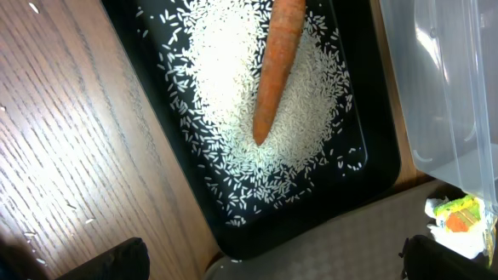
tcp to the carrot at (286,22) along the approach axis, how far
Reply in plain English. The carrot at (286,22): 17 centimeters.
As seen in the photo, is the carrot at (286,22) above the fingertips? Yes.
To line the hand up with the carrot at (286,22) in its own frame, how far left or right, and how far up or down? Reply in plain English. The in-plane displacement from the gripper axis to the carrot at (286,22) amounts to 1 centimeter to the right and 7 centimeters up.
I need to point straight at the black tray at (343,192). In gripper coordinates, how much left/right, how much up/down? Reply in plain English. To center the black tray at (343,192) on the tool axis, the gripper moves 7 centimeters to the right and 9 centimeters down.
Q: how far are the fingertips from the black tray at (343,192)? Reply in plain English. It measures 21 centimeters.
